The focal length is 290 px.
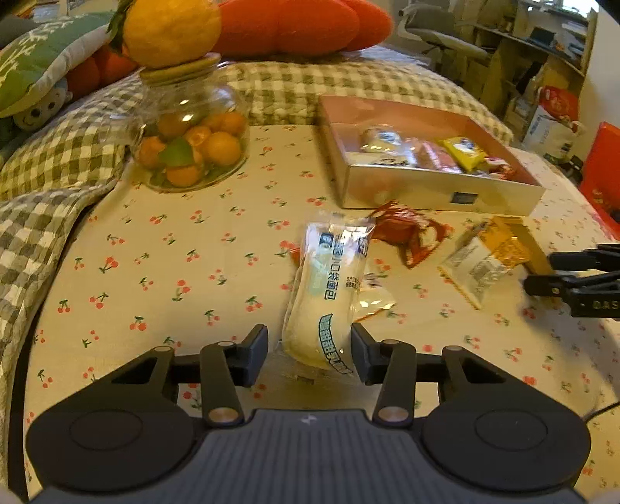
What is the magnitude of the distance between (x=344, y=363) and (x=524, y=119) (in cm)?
210.2

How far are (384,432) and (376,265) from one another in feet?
0.569

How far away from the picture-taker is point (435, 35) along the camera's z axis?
1.195 m

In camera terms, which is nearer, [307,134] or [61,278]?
[61,278]

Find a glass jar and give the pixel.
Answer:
(190,128)

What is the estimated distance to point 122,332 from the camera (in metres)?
0.166

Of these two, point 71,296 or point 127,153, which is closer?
point 71,296

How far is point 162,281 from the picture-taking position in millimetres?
198

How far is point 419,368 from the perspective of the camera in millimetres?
90

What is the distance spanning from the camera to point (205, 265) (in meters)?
0.211

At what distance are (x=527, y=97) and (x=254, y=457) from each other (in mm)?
2181

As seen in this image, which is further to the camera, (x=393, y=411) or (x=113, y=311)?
(x=113, y=311)

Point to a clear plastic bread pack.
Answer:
[329, 294]

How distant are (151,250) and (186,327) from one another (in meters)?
0.084

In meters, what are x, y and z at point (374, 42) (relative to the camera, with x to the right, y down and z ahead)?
(0.119, -0.390, 0.388)

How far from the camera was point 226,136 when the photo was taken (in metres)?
0.273

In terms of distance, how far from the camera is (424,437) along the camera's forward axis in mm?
49

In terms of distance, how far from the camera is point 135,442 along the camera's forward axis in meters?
0.044

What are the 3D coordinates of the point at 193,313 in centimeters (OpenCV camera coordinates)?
(-7.7, 3.4, 18.4)
